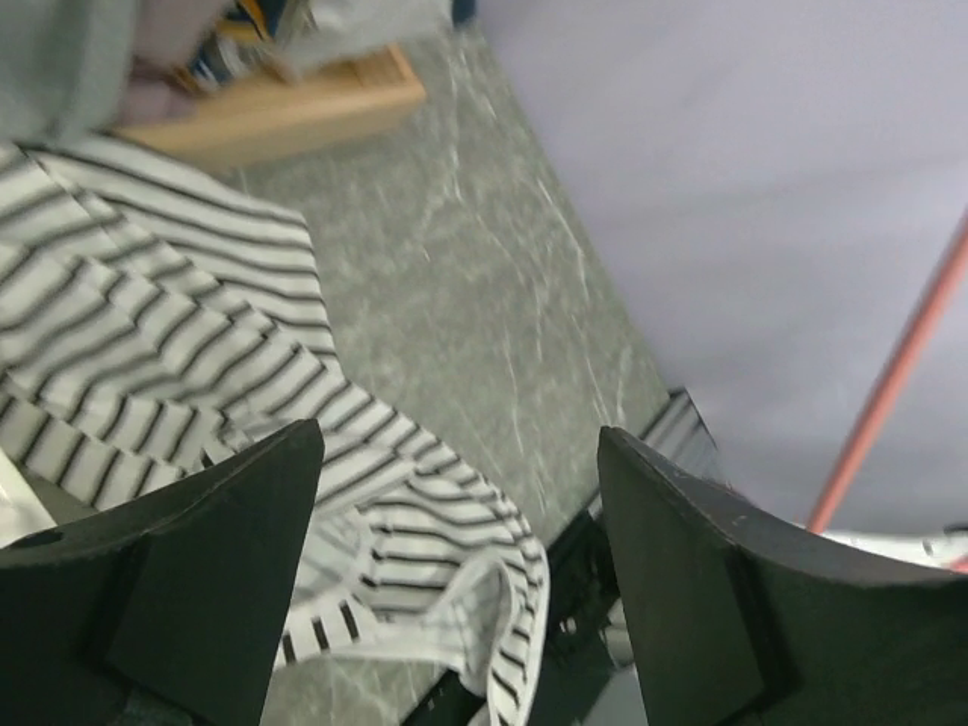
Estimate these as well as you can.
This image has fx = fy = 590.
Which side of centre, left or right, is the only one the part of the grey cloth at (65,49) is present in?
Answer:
Left
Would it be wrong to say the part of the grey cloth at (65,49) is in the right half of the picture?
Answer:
Yes
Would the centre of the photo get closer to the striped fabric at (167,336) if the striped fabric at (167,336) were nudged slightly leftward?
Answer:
No
